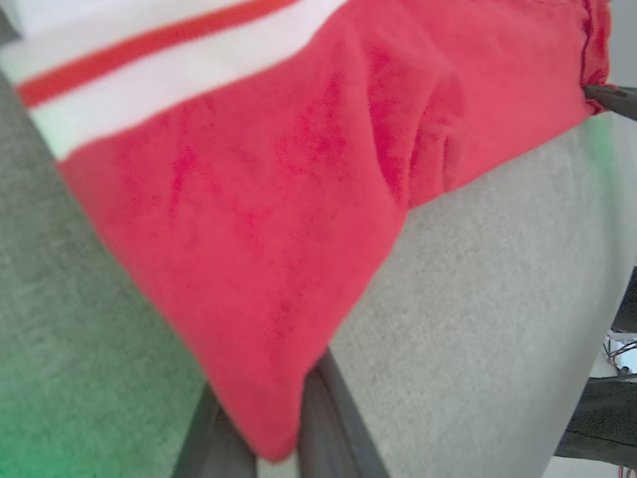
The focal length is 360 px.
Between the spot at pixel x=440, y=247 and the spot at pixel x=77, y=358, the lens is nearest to the spot at pixel x=77, y=358.
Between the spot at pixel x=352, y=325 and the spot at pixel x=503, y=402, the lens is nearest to the spot at pixel x=352, y=325.
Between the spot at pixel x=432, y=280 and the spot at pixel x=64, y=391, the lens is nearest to the spot at pixel x=64, y=391.
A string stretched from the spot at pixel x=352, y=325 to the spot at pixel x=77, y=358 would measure 85mm.
